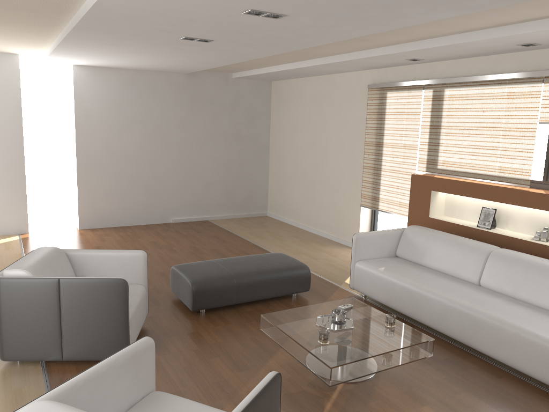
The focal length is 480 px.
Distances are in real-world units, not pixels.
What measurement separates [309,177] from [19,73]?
4563 millimetres

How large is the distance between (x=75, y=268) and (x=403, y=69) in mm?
4404

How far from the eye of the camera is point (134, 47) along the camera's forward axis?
5162 mm

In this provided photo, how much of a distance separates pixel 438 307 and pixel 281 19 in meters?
2.63

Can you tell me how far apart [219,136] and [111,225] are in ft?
7.78

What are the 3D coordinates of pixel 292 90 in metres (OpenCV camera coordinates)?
(0.31, -1.98, 8.16)

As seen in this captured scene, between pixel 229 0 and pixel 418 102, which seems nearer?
pixel 229 0

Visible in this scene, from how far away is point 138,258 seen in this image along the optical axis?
157 inches

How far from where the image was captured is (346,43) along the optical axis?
16.2 ft

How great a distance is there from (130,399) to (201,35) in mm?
3177

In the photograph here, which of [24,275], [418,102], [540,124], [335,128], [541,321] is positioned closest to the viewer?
[24,275]

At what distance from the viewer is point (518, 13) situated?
3.45m

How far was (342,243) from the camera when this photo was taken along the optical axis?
7.16 m

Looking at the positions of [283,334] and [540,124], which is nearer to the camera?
[283,334]

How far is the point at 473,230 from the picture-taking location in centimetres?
505

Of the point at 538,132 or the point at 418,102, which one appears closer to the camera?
the point at 538,132

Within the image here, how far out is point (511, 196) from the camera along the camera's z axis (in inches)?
183

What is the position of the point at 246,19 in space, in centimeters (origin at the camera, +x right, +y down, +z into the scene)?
(-21, -140, 356)

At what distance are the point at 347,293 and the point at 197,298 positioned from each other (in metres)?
1.66

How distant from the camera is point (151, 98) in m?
7.72

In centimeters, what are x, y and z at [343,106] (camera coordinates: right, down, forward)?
(101, -146, 698)

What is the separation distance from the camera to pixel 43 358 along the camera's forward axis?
10.9 ft

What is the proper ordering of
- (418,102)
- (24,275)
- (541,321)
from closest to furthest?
(24,275)
(541,321)
(418,102)
